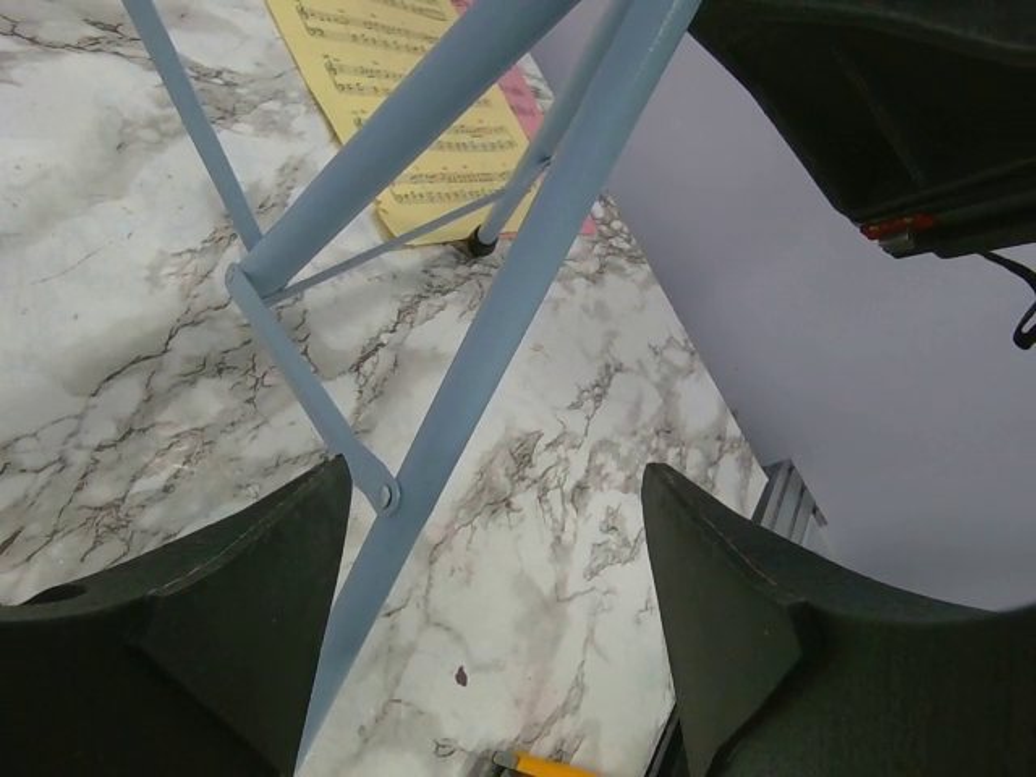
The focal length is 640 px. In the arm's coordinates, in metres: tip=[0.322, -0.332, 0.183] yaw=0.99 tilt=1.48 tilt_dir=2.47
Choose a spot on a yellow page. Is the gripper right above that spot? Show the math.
Yellow page: pixel (353, 47)
Where the gripper would land: (406, 517)
Error right in the image ≈ -0.008 m
Error up in the image ≈ 0.374 m
Image right, in the arm's axes = (cos(yaw), sin(yaw)) = (cos(0.99), sin(0.99)) = (0.549, 0.836)
Image up, in the arm's axes = (-sin(yaw), cos(yaw)) = (-0.836, 0.549)
Move = error right × image right + error up × image up = -0.008 × (0.549, 0.836) + 0.374 × (-0.836, 0.549) = (-0.317, 0.199) m
Target = tip + move = (0.322, -0.332) + (-0.317, 0.199) = (0.005, -0.133) m
Length of the move = √((-0.317)² + 0.199²) = 0.374 m
Lined up (within 0.02 m)? 0.374 ≥ 0.02, so no
